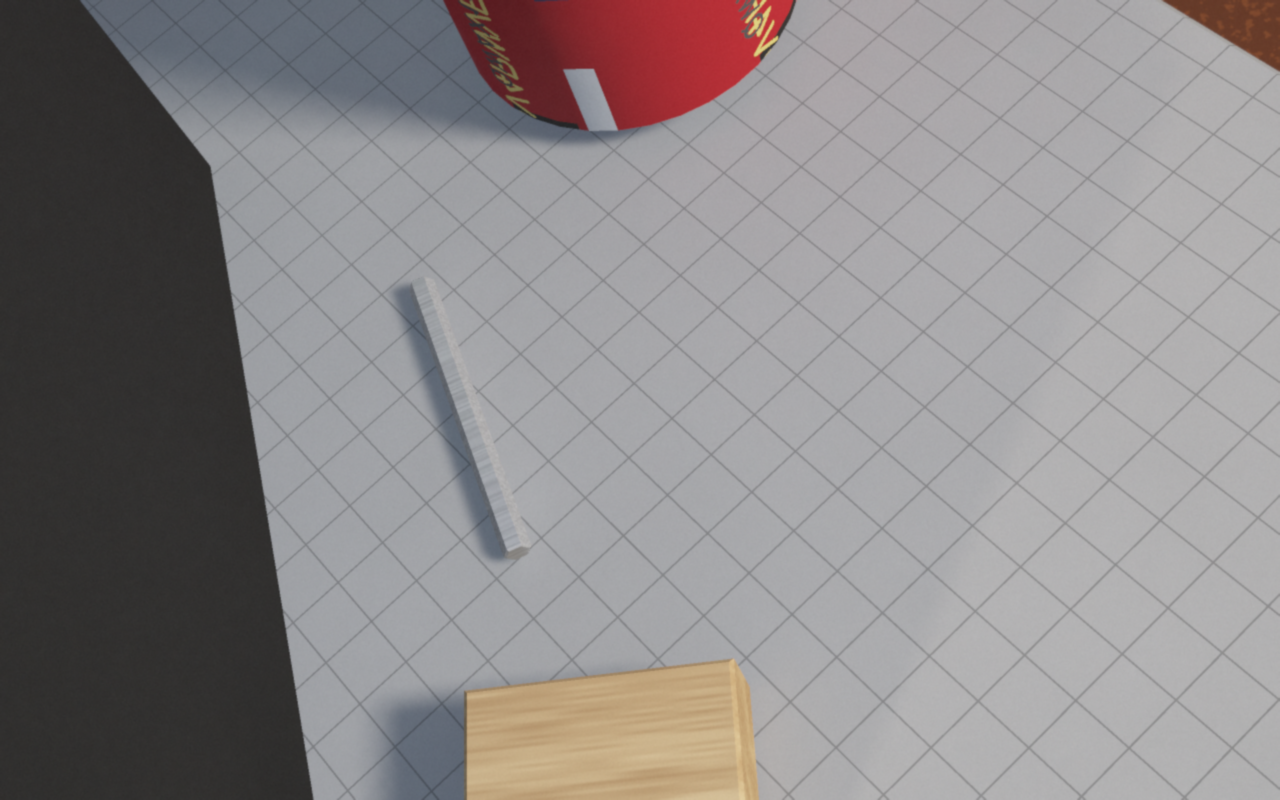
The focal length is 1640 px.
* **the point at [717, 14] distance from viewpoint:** 298 millimeters
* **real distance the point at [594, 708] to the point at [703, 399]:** 64 millimeters
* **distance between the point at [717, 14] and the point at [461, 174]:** 64 millimeters
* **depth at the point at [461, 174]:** 328 millimeters
